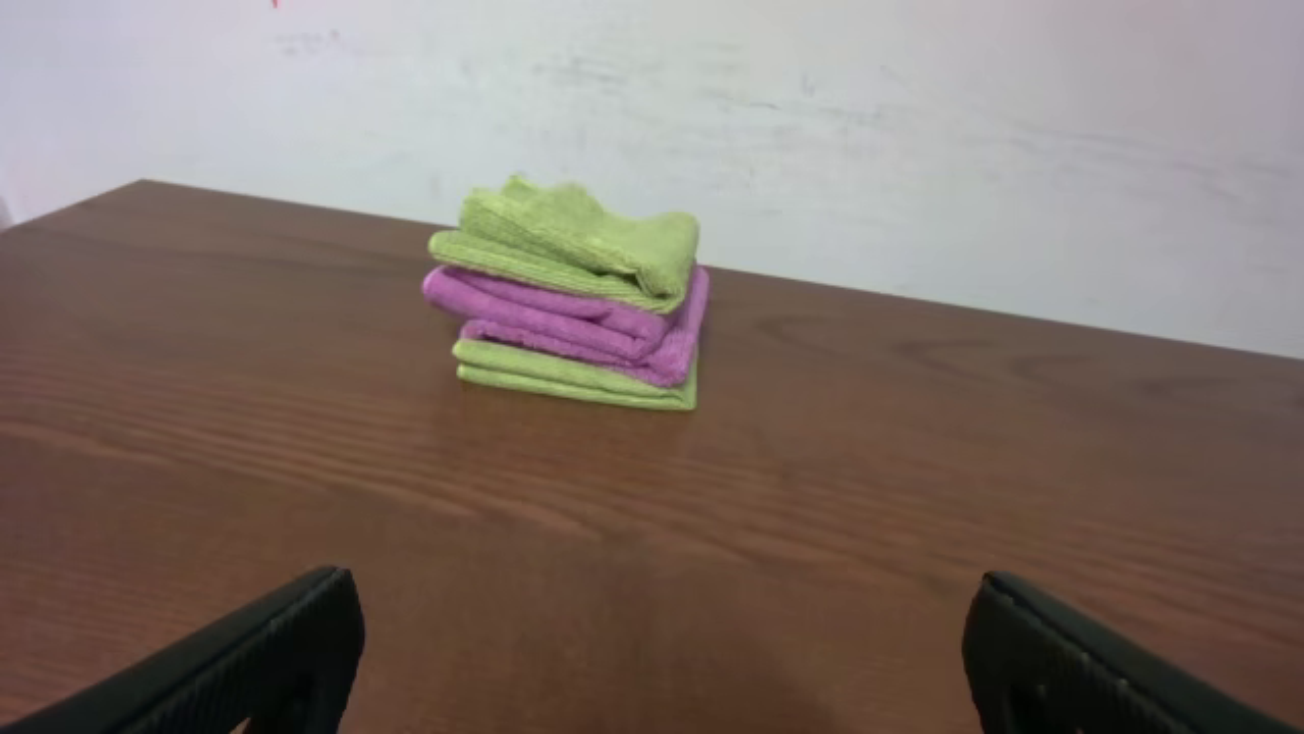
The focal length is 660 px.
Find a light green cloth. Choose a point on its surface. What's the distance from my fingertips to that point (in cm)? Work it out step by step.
Where the fingertips would meet: at (650, 602), depth ≈ 9.5 cm
Light green cloth: at (540, 237), depth ≈ 38.8 cm
Ahead = object depth - fingertip depth = 38.8 - 9.5 = 29.3 cm
Right of the fingertips ≈ -6.7 cm
Down from the fingertips ≈ -11.0 cm
Total distance = sqrt(ahead^2 + right^2 + down^2) = sqrt(29.3^2 + (-6.7)^2 + (-11.0)^2) = 32.0 cm
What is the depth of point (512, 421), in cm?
39.6
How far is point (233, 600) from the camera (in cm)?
27.2
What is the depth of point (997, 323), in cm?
59.8
